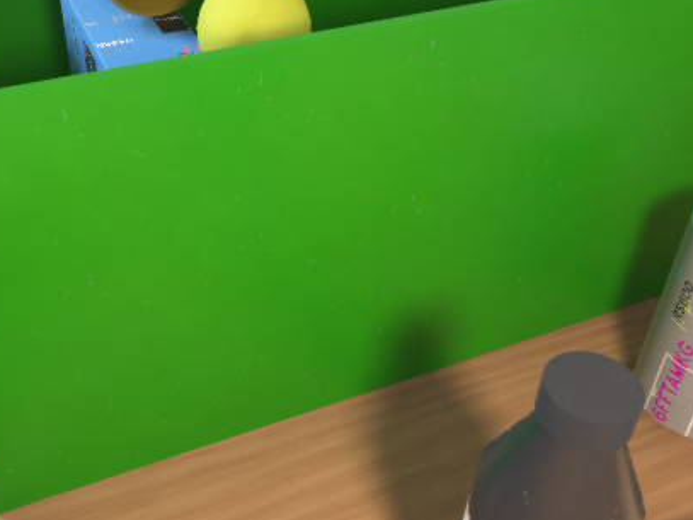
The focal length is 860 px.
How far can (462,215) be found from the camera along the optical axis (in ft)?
1.445

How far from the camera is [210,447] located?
1.487ft

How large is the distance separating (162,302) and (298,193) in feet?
0.256

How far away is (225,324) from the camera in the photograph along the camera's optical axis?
1.338ft

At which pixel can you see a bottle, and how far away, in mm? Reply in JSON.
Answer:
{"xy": [550, 512], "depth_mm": 280}

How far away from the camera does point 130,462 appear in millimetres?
434

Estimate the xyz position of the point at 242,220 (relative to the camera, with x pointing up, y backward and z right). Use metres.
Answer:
(0.017, -0.375, -0.046)

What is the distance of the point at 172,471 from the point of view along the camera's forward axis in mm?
440

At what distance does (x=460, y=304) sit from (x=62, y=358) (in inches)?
8.59

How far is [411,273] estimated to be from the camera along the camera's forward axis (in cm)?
44.8

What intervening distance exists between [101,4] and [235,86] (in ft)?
0.800

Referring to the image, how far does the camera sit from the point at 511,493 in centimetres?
28.8

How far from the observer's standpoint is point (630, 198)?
1.633 feet

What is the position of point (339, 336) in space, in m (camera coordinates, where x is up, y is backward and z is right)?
(-0.040, -0.452, -0.004)
